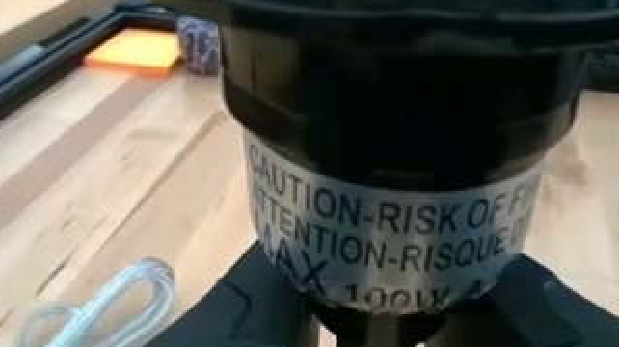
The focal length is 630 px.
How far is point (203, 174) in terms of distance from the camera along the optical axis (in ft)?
1.220

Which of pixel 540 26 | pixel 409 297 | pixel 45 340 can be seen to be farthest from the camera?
pixel 45 340

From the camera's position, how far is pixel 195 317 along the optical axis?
0.068 metres

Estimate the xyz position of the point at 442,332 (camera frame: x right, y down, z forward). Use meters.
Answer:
(0.018, 0.021, 0.084)

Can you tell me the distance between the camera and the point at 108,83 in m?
0.467

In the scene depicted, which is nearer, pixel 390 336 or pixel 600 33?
pixel 600 33

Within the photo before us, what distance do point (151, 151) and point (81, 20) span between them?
0.895ft

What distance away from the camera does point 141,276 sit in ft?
0.967

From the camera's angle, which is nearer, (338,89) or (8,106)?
(338,89)

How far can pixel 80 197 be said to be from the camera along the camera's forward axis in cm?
35.2

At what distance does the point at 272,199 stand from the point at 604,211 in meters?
0.332

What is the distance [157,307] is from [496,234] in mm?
234

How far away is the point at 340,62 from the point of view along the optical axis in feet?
0.187

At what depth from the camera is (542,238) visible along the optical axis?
13.20 inches

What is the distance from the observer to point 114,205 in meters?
0.346

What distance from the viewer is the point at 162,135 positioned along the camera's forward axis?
405mm

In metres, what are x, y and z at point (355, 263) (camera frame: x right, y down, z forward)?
(0.005, 0.010, 0.069)

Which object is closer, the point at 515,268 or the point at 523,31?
the point at 523,31

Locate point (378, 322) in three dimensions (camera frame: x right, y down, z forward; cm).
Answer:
(0.8, 1.8, 7.6)

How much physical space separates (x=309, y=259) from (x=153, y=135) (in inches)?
13.76

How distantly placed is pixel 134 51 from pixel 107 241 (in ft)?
0.735

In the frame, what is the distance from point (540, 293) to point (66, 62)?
0.470m

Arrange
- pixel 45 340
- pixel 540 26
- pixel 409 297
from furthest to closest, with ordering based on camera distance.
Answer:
pixel 45 340
pixel 409 297
pixel 540 26
